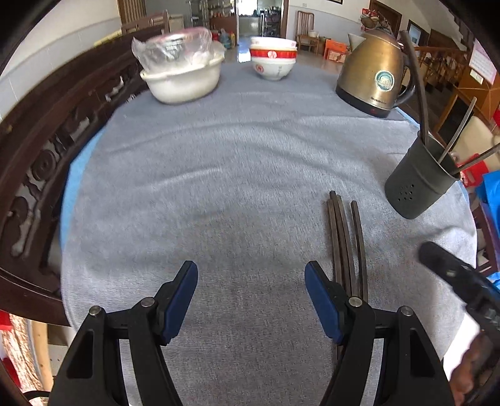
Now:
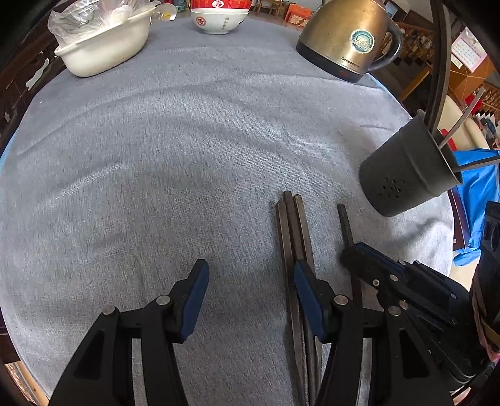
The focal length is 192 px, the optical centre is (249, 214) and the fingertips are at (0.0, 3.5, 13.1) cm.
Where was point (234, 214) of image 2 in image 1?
[298, 205]
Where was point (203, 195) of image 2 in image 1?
[278, 192]
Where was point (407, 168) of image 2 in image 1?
[414, 176]
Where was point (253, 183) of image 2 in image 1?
[309, 188]
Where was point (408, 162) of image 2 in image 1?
[413, 171]
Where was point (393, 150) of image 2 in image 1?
[405, 165]
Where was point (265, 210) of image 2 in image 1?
[318, 204]
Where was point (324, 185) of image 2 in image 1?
[357, 192]
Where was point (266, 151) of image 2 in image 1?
[317, 169]
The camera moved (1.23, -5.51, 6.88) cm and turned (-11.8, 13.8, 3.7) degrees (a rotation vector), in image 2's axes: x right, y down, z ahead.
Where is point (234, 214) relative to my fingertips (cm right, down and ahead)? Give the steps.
Match in image 1: (298, 205)
Lens distortion: small
Without the rotation = (298, 205) rotated by (11.8, -13.8, -3.7) degrees = (249, 163)
Shift in y = 163 - 214 = -51 px
Pixels from centre = 163 - 214 = -51 px
Depth = (focal length * move down - pixels from centre * move ahead) / shift = (192 * (-5.51) - (-51) * 6.88) / (-51) = (-1057.92 - (-350.88)) / (-51) = -707.04 / (-51) = 13.9 cm
Right of the camera = (x - centre x) * depth / focal length = (234 - 249) * 13.9 / 192 = -1.1 cm
Down from the camera = (y - centre y) * depth / focal length = (214 - 214) * 13.9 / 192 = 0.0 cm
From the fingertips = (right, down, depth) - fingertips = (-1.1, 0.0, 13.9) - (0.0, 3.5, 13.1) = (-1.1, -3.5, 0.8) cm
Between the fingers? no
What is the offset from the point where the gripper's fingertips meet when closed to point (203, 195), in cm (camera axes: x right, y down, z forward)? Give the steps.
Match in image 1: (278, 192)
Lens distortion: small
Without the rotation = (278, 192) rotated by (11.8, -13.8, -3.7) degrees = (229, 150)
Shift in y = 150 - 195 = -45 px
Pixels from centre = 150 - 214 = -64 px
Depth = (focal length * move down - pixels from centre * move ahead) / shift = (192 * (-5.51) - (-64) * 6.88) / (-45) = (-1057.92 - (-440.32)) / (-45) = -617.6 / (-45) = 13.7 cm
Right of the camera = (x - centre x) * depth / focal length = (203 - 249) * 13.7 / 192 = -3.3 cm
Down from the camera = (y - centre y) * depth / focal length = (195 - 214) * 13.7 / 192 = -1.4 cm
From the fingertips = (right, down, depth) - fingertips = (-3.3, -1.4, 13.7) - (0.0, 3.5, 13.1) = (-3.3, -4.9, 0.6) cm
Between the fingers? no
